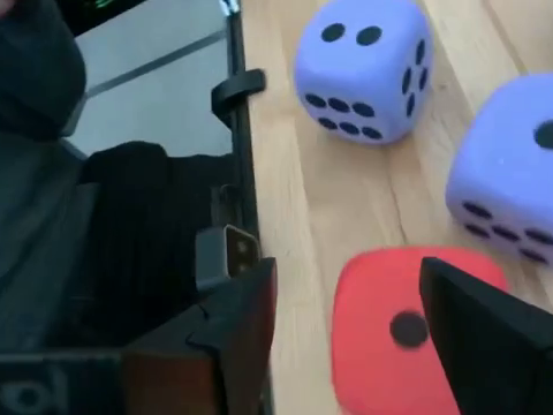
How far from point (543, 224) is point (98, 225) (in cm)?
39.2

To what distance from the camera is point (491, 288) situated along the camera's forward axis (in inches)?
3.06

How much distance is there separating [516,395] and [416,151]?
23.8 centimetres

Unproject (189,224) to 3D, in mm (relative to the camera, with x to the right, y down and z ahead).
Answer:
(-81, 16, 361)

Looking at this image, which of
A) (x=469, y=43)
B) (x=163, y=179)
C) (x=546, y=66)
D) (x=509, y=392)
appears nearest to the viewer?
(x=509, y=392)

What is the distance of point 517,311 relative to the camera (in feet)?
0.218

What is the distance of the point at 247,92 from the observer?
36.9 centimetres

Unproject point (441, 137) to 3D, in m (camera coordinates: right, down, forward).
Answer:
(0.125, -0.053, 0.271)

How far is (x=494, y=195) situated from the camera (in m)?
0.170

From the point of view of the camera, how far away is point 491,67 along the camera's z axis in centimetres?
27.4

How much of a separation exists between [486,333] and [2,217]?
406 millimetres

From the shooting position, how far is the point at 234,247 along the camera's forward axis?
26.8cm

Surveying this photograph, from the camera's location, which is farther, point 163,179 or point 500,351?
point 163,179

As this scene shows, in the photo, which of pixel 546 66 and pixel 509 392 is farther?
pixel 546 66

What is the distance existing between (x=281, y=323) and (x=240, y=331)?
8.36 inches

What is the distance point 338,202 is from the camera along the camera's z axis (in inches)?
11.41

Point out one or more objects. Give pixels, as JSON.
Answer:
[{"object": "red die", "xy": [395, 323]}]

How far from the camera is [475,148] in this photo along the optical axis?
0.589 ft
